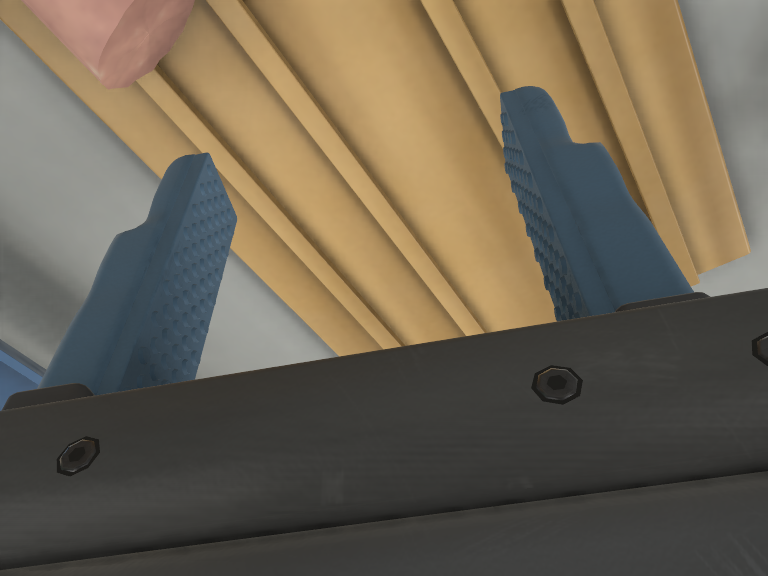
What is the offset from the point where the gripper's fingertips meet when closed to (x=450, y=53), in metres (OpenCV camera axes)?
(0.032, -0.060, 0.090)

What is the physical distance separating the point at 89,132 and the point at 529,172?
0.229 m

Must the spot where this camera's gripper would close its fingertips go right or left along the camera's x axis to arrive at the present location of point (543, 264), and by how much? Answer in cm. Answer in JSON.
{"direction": "right", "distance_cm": 3.5}

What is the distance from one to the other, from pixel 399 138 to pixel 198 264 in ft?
0.517

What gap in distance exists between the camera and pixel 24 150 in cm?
27.9

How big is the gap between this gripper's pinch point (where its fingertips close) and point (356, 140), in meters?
0.123

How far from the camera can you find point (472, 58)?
0.789 ft

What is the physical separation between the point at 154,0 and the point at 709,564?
215mm

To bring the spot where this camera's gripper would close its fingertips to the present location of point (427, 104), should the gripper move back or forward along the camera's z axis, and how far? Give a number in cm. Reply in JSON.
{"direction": "forward", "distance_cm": 10.8}

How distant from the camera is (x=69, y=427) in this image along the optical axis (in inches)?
2.73

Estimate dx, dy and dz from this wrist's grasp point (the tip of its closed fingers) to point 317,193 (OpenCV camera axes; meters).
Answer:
(-0.025, -0.012, 0.136)

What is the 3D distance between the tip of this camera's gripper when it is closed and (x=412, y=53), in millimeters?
114

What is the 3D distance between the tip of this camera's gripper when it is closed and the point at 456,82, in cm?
12.0

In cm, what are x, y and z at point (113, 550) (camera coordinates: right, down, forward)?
(-2.5, 2.5, 5.8)

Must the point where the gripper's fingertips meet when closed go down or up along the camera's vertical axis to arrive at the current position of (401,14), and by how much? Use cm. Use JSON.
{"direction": "up", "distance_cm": 7.2}

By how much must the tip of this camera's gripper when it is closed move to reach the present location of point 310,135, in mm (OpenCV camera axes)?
(-26, -34, 117)

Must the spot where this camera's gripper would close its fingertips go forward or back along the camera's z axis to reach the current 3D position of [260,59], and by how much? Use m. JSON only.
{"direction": "forward", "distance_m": 0.090}

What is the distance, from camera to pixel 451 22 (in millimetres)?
231

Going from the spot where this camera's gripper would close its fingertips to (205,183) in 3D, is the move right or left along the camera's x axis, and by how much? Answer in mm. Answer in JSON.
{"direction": "left", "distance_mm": 35}

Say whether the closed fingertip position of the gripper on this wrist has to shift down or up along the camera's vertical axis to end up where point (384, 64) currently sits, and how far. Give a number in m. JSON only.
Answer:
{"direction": "up", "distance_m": 0.058}
